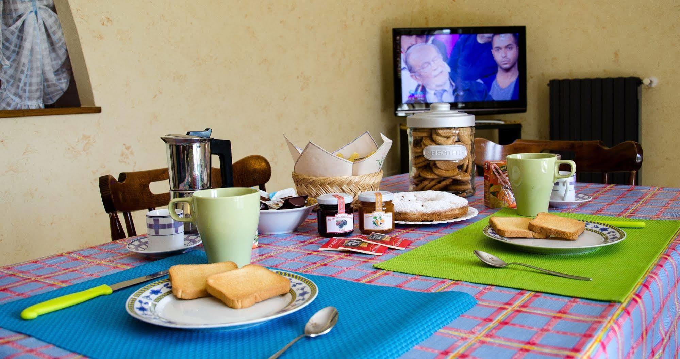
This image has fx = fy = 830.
Query: What would the white plate with blue floral rim seen at (213, 308) measure tip to tip? (Unit: cm)
Result: 21.1cm
Query: What is the longest measurement of the metal spoon seen at (503, 263)? (Unit: cm)
Result: 15.4cm
Query: how far away is the metal spoon seen at (503, 263) from the camera in this shot
(Unit: cm)
Result: 107.5cm
